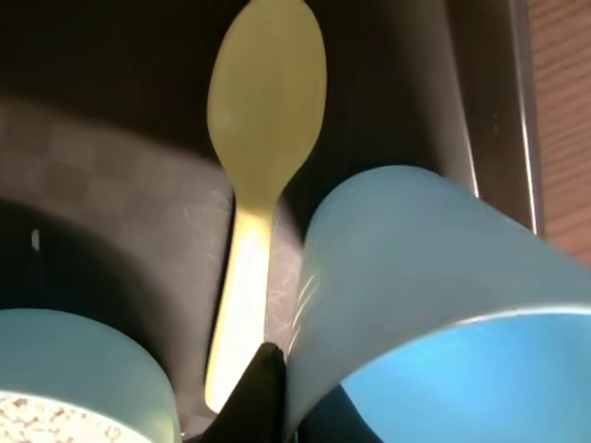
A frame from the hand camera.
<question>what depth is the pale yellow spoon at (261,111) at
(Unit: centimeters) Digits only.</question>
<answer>10.9</answer>
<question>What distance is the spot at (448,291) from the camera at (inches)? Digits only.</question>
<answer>2.6</answer>
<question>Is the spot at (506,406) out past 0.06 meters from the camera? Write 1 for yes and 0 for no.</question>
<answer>1</answer>
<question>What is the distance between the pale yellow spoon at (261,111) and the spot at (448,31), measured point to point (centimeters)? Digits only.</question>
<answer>6.0</answer>
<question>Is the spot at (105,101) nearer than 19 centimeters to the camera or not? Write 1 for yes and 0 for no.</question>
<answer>1</answer>
